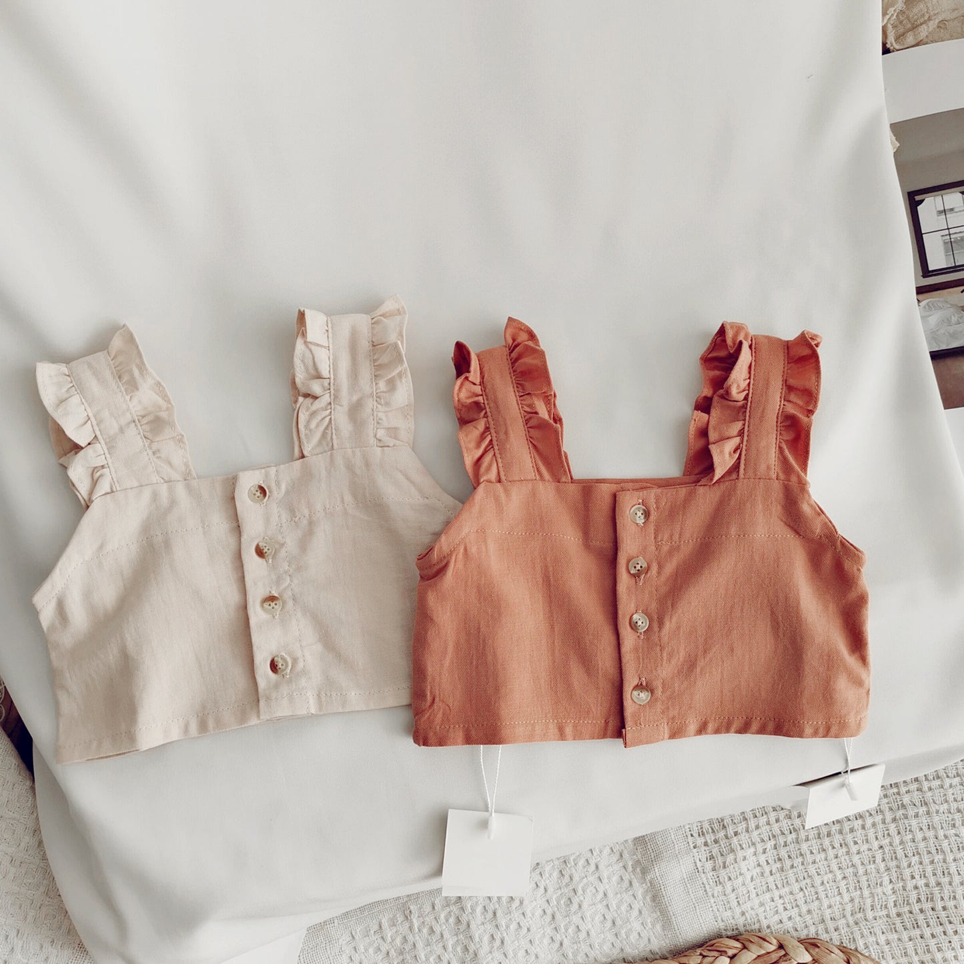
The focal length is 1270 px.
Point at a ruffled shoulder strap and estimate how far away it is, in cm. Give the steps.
Position in the image: (112, 421)
Edges: (77, 359), (151, 483)
Size in pixels = sqrt((151 - 77)^2 + (483 - 359)^2) = 144 px
Physical size: about 8.1 cm
Depth = focal length * physical size / size in pixels = 1270 * 8.1 / 144 = 71.4 cm
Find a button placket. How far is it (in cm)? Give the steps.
Position in the image: (636, 602)
Edges: (636, 493), (636, 726)
Size in pixels = 726 - 493 = 233 px
Physical size: about 13.0 cm
Depth = focal length * physical size / size in pixels = 1270 * 13.0 / 233 = 70.9 cm
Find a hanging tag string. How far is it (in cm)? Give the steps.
Position in the image: (494, 788)
Edges: (491, 838), (500, 745)
Size in pixels = sqrt((500 - 491)^2 + (838 - 745)^2) = 93 px
Physical size: about 5.4 cm
Depth = focal length * physical size / size in pixels = 1270 * 5.4 / 93 = 73.7 cm
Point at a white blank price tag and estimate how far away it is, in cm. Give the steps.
Position in the image: (486, 855)
Edges: (441, 866), (531, 842)
Size in pixels = sqrt((531 - 441)^2 + (866 - 842)^2) = 93 px
Physical size: about 5.3 cm
Depth = focal length * physical size / size in pixels = 1270 * 5.3 / 93 = 72.4 cm
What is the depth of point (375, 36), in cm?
74.3
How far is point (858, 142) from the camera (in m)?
0.78
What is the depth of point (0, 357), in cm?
73.5
